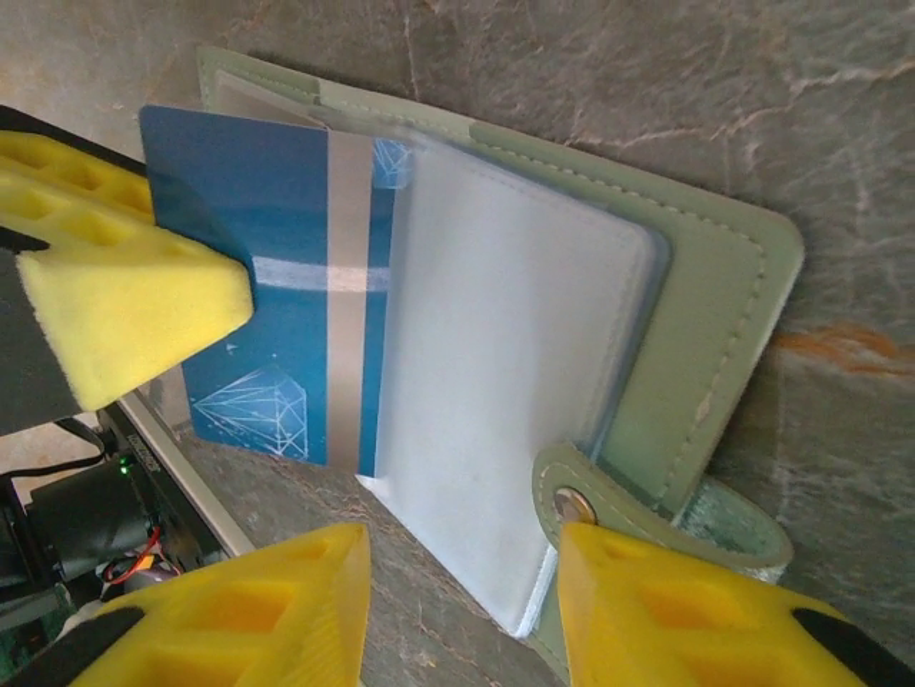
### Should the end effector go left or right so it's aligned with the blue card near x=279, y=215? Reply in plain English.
Left, that's it.

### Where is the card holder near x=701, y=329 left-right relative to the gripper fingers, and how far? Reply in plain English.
Maybe 3.4 cm right.

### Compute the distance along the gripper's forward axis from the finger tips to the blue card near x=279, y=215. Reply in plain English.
4.4 cm.

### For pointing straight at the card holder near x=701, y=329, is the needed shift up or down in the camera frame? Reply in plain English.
Up in the wrist-cam view.

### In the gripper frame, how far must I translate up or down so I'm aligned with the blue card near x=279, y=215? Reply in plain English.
Move 4.5 cm up.

